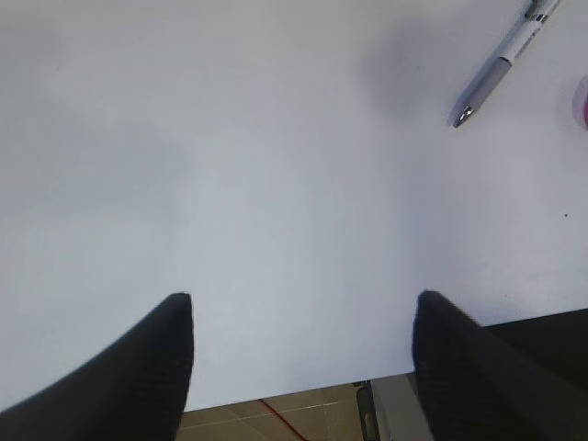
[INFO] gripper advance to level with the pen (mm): 228
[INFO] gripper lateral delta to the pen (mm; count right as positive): +135
